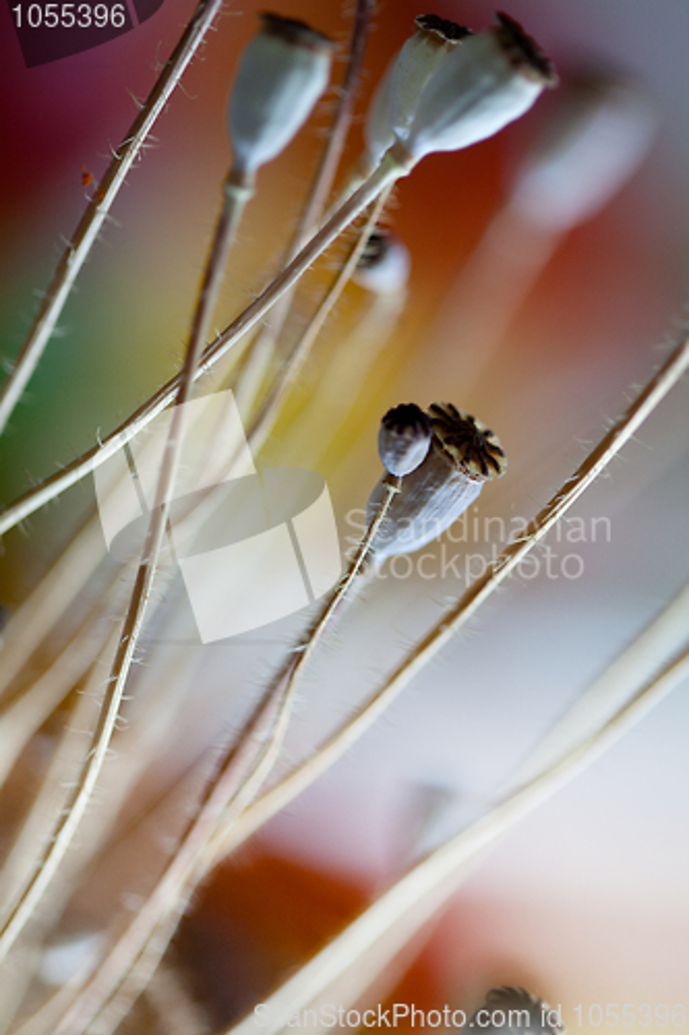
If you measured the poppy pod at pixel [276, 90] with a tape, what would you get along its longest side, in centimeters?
1.7 centimetres
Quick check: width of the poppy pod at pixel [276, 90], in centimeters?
0.8 centimetres
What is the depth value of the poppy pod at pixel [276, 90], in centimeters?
8.7 centimetres
